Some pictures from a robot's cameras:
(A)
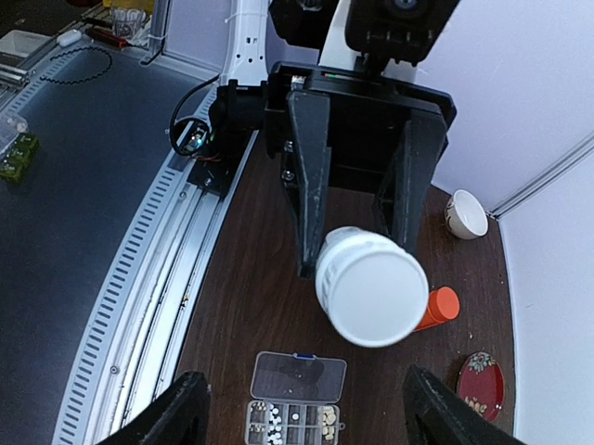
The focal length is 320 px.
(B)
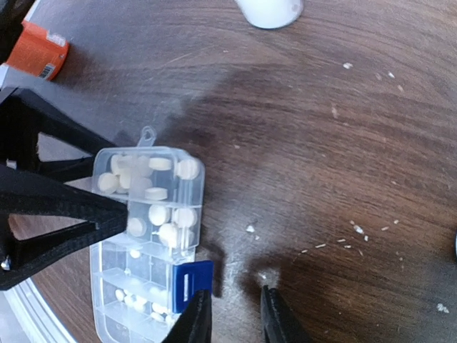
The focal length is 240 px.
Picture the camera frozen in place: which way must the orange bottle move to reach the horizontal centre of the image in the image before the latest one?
left
